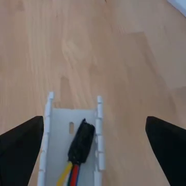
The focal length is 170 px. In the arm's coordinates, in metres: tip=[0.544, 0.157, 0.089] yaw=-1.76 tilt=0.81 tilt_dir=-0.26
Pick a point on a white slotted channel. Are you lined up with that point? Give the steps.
White slotted channel: at (72, 116)
Spot straight below the gripper: (88, 141)
Error right in the picture ≈ -0.016 m
Error up in the picture ≈ 0.029 m
Picture right, in the arm's axes = (cos(yaw), sin(yaw)) = (cos(-1.76), sin(-1.76)) = (-0.188, -0.982)
Picture up, in the arm's axes = (-sin(yaw), cos(yaw)) = (0.982, -0.188)
Move = error right * picture right + error up * picture up = -0.016 * (-0.188, -0.982) + 0.029 * (0.982, -0.188) = (0.031, 0.010) m
Target = tip + move = (0.544, 0.157) + (0.031, 0.010) = (0.575, 0.167) m
Length of the move = sqrt(0.031^2 + 0.010^2) = 0.033 m
Lined up (within 0.02 m)? 0.033 >= 0.02, so no
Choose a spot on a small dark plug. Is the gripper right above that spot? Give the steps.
Small dark plug: at (82, 139)
Spot straight below the gripper: (88, 141)
Error right in the picture ≈ -0.005 m
Error up in the picture ≈ 0.002 m
Picture right, in the arm's axes = (cos(yaw), sin(yaw)) = (cos(-1.76), sin(-1.76)) = (-0.188, -0.982)
Picture up, in the arm's axes = (-sin(yaw), cos(yaw)) = (0.982, -0.188)
Move = error right * picture right + error up * picture up = -0.005 * (-0.188, -0.982) + 0.002 * (0.982, -0.188) = (0.003, 0.005) m
Target = tip + move = (0.544, 0.157) + (0.003, 0.005) = (0.547, 0.162) m
Length of the move = sqrt(0.003^2 + 0.005^2) = 0.006 m
Lined up (within 0.02 m)? 0.006 < 0.02, so yes
